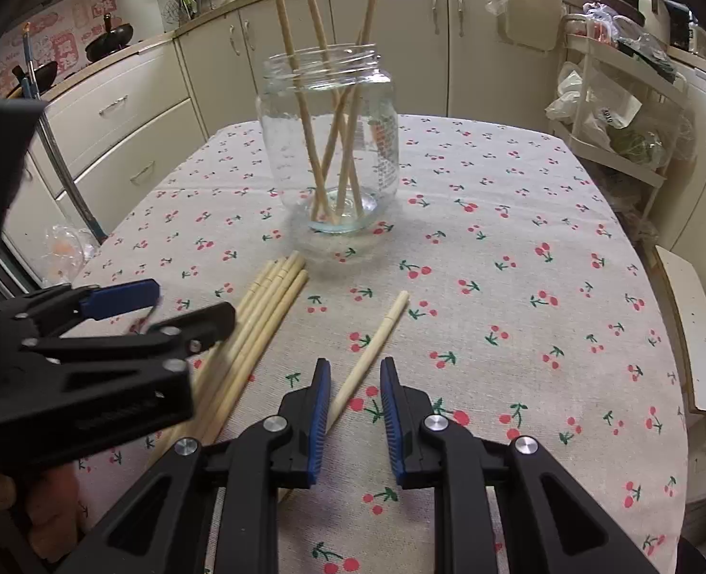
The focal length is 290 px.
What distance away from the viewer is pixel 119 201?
2.810 ft

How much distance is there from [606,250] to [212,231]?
1.021 ft

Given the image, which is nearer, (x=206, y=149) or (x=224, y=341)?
(x=224, y=341)

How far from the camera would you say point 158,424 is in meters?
0.068

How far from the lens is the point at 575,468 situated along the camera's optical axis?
81 millimetres

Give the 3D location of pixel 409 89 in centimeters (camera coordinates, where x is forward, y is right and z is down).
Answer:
(80.2, 18.3, -65.5)

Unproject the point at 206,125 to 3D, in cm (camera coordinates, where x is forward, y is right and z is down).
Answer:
(115.5, -72.0, -79.8)

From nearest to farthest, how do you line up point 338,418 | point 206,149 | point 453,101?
point 338,418 < point 206,149 < point 453,101

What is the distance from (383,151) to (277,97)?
0.220ft

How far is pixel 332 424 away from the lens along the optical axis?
0.379 ft

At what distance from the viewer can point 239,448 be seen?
0.064 meters

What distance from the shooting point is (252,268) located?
183mm

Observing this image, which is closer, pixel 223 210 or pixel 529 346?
pixel 529 346

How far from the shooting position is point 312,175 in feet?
0.546

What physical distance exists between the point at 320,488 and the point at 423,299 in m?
0.107

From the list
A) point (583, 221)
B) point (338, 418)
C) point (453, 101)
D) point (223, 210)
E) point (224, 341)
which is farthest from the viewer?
point (453, 101)

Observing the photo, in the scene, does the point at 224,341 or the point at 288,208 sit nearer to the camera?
the point at 224,341

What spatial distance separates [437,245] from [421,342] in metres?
0.071

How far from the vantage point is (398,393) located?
0.092m

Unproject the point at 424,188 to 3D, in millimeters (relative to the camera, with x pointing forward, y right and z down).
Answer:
(224, 58, -80)

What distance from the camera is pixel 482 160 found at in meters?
0.248

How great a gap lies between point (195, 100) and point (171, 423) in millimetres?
1512

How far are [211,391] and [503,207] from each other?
229 mm
